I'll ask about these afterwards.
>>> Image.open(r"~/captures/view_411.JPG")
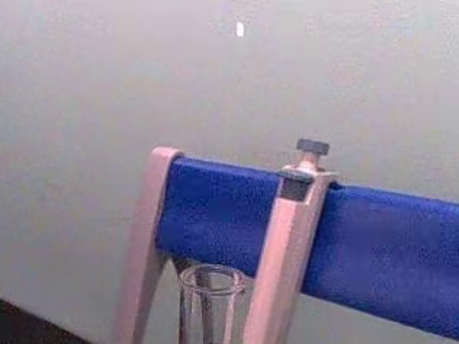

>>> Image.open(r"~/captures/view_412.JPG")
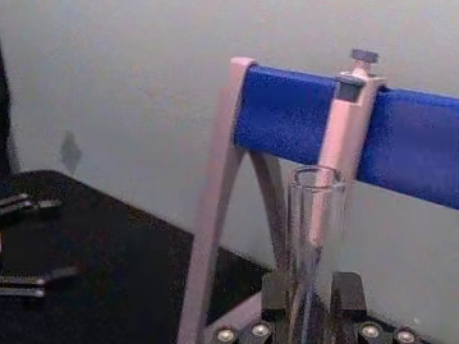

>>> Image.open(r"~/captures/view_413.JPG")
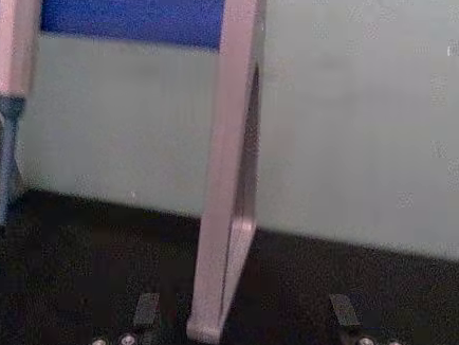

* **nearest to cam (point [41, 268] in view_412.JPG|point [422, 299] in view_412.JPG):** point [422, 299] in view_412.JPG
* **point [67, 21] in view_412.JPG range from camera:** 785 mm
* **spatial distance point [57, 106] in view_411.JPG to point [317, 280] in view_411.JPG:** 420 mm
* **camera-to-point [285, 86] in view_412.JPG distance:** 392 mm
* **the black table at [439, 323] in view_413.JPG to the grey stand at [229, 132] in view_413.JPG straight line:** 236 mm
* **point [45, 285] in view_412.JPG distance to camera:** 403 mm
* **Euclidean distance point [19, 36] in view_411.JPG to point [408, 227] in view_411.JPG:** 526 mm
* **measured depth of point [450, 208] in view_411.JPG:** 304 mm
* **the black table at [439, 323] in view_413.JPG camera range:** 340 mm
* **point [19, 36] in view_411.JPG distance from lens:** 666 mm
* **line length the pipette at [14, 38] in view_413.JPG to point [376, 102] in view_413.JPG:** 305 mm
